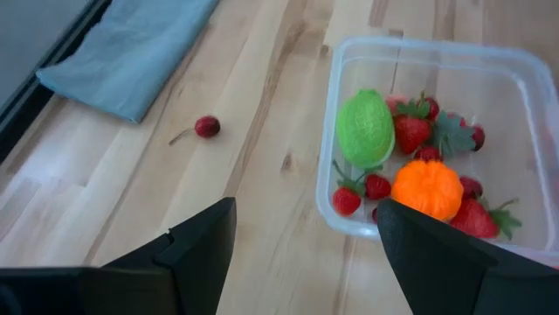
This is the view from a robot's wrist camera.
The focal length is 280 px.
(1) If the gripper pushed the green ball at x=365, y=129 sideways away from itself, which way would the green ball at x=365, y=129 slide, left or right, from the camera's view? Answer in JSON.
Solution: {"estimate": "right"}
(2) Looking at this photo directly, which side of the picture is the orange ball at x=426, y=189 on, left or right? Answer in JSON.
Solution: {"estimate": "right"}
